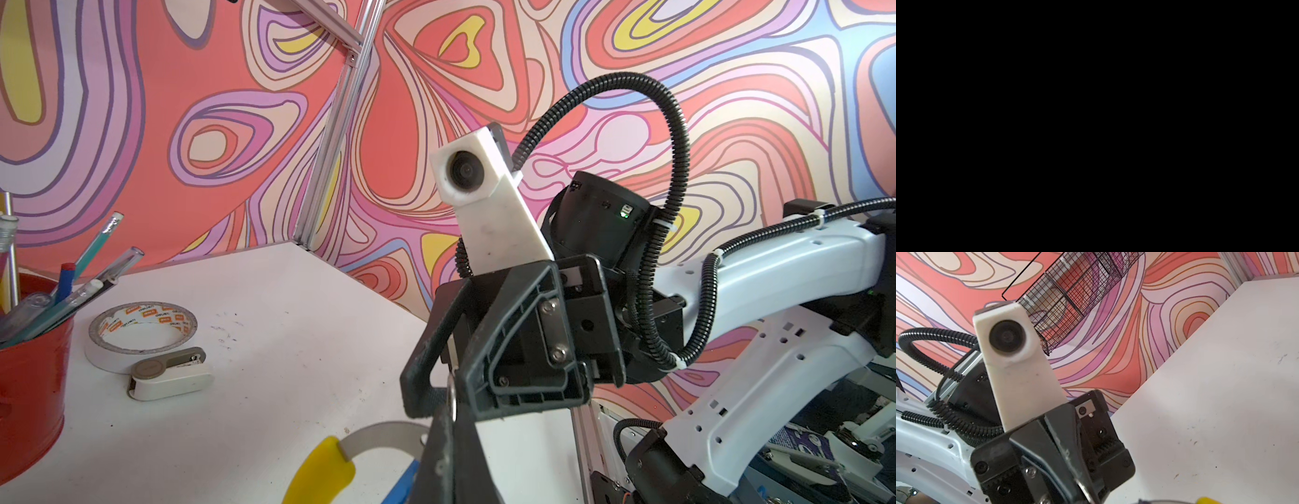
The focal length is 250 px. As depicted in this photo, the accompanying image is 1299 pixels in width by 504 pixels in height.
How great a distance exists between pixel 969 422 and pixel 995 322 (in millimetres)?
120

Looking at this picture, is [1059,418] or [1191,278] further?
[1191,278]

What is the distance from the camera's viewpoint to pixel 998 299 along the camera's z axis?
65.6 cm

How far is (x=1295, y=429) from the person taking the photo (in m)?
0.324

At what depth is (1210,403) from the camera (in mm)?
474

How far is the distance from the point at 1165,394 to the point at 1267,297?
319 mm

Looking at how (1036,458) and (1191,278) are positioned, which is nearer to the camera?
(1036,458)

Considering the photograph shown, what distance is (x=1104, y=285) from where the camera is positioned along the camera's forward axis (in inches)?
25.89

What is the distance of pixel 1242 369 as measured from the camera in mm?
472

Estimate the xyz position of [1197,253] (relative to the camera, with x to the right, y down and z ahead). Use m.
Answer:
(0.289, -0.339, 0.700)

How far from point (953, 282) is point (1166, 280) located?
561 millimetres

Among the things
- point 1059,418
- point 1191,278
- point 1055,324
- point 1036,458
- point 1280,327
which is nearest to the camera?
point 1036,458

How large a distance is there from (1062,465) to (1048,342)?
0.574 metres

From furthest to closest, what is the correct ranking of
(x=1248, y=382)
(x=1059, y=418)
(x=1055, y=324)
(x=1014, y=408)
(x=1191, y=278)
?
(x=1191, y=278), (x=1055, y=324), (x=1248, y=382), (x=1014, y=408), (x=1059, y=418)

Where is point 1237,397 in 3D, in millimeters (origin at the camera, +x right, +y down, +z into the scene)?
(250, 33, 435)

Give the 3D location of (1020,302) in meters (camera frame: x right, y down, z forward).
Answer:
(-0.193, -0.180, 0.639)

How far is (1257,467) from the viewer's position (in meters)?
0.330

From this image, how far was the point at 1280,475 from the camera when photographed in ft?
0.990

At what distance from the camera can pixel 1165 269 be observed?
702mm

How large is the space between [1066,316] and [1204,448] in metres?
0.448

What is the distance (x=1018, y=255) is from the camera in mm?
637

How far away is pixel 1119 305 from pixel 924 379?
55.2cm

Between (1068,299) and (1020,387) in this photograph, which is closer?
(1020,387)
